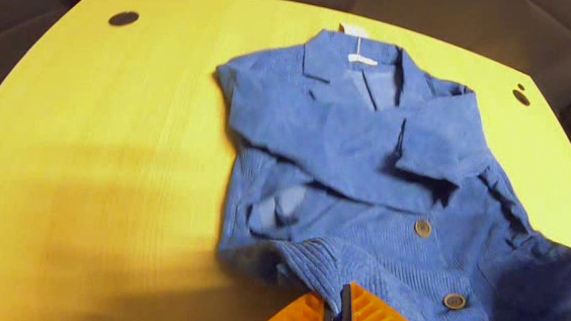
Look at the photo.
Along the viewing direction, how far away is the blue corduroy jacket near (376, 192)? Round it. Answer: 34 cm
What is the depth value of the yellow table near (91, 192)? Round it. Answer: 30 cm
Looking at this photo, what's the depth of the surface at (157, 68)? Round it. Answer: 44 cm
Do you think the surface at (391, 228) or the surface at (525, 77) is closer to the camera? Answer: The surface at (391, 228)
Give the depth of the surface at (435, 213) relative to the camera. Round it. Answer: 35 cm
